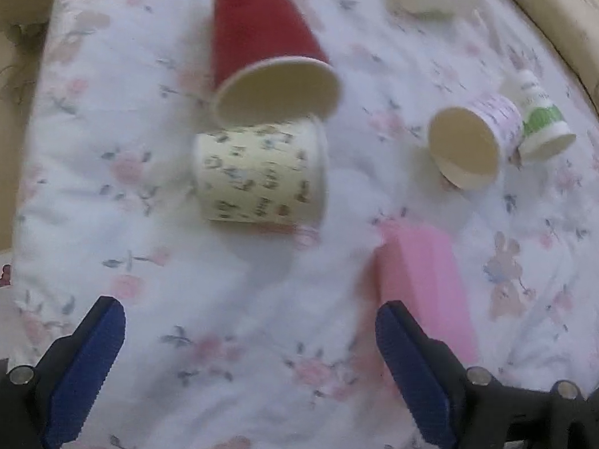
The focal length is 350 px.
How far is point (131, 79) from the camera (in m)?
0.246
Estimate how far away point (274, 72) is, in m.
0.188
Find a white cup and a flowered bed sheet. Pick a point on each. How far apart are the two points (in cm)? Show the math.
White cup: at (254, 173), depth ≈ 18.5 cm
Flowered bed sheet: at (248, 407), depth ≈ 19.8 cm
Difference in the image plane ≈ 14.5 cm
Depth difference = 19.8 − 18.5 = 1.3 cm
Distance = √(difference in the image plane² + depth difference²) = √(14.5² + 1.3²) = 14.6 cm
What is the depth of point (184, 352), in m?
0.195
